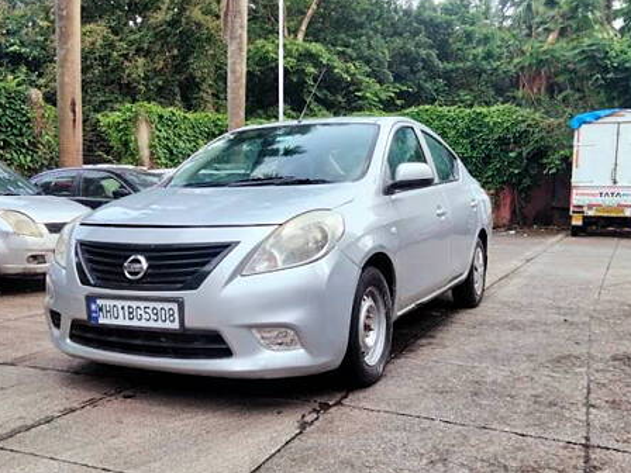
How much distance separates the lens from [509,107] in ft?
61.4

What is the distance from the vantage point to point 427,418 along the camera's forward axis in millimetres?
3365

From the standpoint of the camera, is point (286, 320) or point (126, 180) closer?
point (286, 320)

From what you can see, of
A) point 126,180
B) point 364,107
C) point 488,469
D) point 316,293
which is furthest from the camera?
point 364,107

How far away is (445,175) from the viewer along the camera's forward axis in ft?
18.7

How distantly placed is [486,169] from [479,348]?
47.4 feet

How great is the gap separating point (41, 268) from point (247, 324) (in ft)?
14.7

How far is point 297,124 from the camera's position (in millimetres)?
5003

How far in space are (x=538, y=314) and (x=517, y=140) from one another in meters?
13.1

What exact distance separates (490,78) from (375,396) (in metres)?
29.1

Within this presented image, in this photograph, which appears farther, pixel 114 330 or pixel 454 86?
pixel 454 86

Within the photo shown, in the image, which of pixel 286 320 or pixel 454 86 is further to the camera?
pixel 454 86

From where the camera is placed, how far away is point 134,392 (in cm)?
372

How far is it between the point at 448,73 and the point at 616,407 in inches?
1131

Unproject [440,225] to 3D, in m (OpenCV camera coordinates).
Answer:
(0.89, -0.07, 5.03)

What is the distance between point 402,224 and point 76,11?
913cm

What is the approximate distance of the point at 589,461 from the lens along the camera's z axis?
2907 millimetres

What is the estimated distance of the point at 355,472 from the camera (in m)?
2.73

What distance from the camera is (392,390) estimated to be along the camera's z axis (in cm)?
381

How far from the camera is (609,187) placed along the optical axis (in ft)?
50.0

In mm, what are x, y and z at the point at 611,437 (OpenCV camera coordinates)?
(1340, 910, 3183)

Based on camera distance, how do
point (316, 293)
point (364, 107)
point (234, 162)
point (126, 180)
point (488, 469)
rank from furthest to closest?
point (364, 107)
point (126, 180)
point (234, 162)
point (316, 293)
point (488, 469)

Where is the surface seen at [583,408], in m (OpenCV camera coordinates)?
(1.36, 0.88, 3.57)
